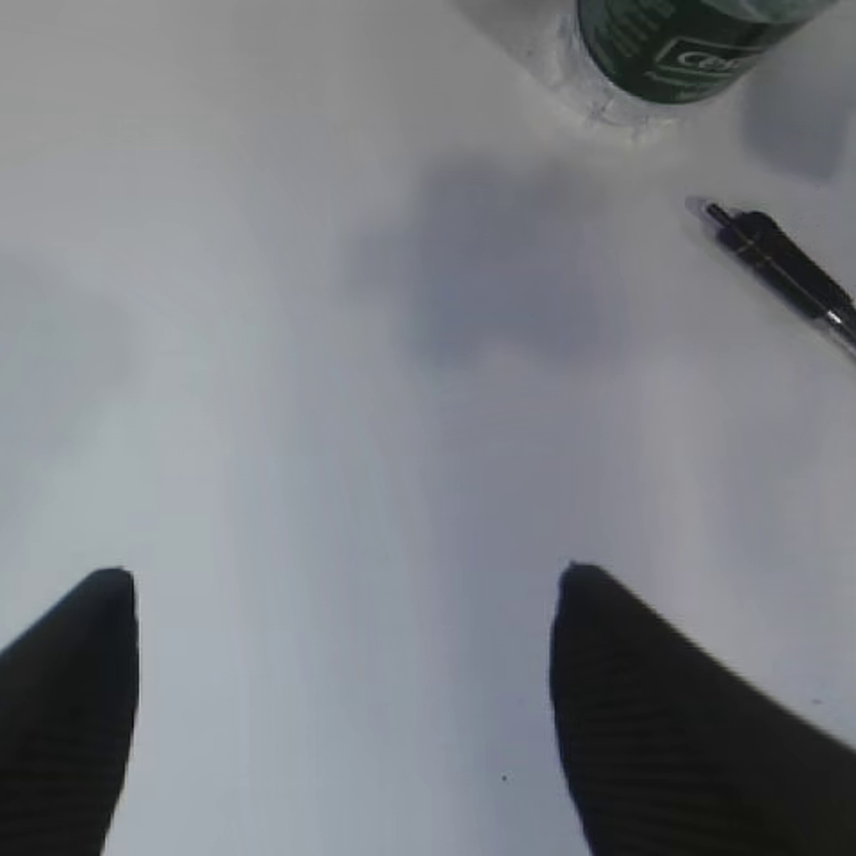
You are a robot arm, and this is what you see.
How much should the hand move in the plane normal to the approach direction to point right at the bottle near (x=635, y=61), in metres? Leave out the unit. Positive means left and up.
(-0.089, 0.072)
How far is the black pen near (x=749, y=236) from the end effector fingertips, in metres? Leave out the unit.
0.236
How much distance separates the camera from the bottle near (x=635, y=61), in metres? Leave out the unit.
0.265
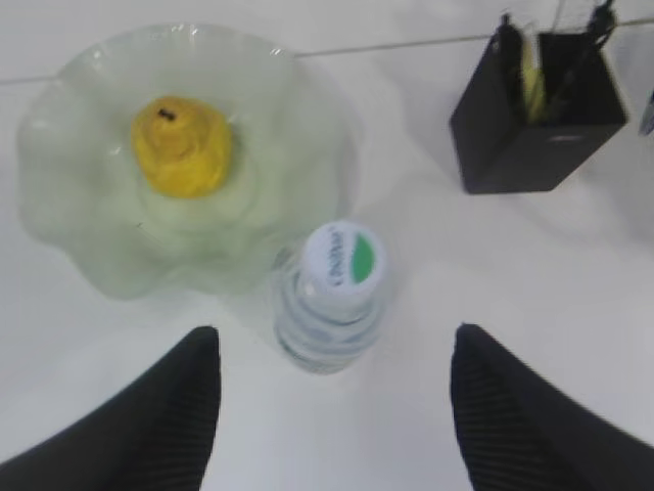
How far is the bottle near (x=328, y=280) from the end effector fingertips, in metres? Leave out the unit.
0.068
